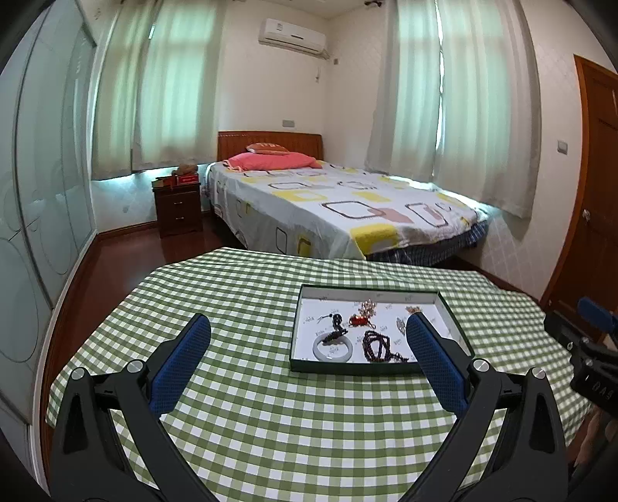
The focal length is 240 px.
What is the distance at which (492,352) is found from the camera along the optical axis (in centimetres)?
35.5

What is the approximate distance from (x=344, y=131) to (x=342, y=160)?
1.190 feet

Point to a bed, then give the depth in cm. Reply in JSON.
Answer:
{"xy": [340, 209], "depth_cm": 95.2}

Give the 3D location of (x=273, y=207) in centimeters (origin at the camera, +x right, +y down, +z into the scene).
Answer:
(-16.8, -19.8, 109.5)

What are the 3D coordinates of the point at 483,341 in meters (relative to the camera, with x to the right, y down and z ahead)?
(0.379, 0.200, 0.390)

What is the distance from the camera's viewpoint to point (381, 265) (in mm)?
719

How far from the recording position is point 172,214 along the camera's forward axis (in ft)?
6.290

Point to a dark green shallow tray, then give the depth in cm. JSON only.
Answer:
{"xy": [445, 310], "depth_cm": 45.7}

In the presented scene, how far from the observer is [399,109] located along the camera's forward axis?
1.767m

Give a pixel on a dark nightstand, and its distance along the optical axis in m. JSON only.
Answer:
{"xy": [178, 211], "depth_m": 1.940}

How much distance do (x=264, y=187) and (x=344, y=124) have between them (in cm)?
181.5

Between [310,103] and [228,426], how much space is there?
3208 millimetres

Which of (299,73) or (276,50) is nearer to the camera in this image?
(276,50)

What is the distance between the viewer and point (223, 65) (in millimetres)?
1769

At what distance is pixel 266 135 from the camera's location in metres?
2.481

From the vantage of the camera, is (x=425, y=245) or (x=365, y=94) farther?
(x=365, y=94)

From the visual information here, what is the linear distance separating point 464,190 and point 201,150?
240.5cm

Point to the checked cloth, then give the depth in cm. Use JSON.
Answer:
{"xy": [270, 425], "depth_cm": 25.3}

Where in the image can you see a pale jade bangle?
[323, 351]

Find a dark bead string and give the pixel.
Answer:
[377,346]

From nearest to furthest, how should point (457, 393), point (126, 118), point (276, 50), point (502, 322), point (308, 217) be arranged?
point (457, 393) → point (502, 322) → point (308, 217) → point (126, 118) → point (276, 50)

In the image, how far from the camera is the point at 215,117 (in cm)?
199.4

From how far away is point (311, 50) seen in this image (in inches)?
87.70
